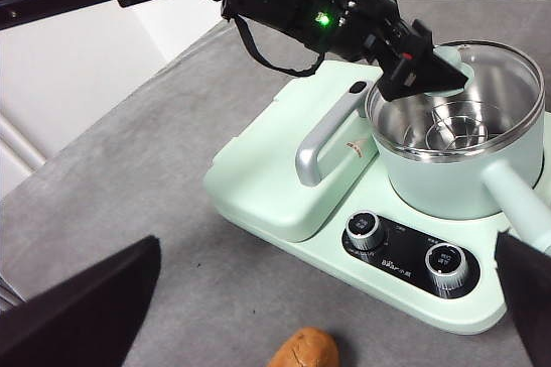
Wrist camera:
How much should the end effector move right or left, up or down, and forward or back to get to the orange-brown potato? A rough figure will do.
Approximately 2 cm to the left, 24 cm down and 19 cm forward.
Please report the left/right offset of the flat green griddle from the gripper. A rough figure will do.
5 cm to the left or so.
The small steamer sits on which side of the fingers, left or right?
My answer: right.
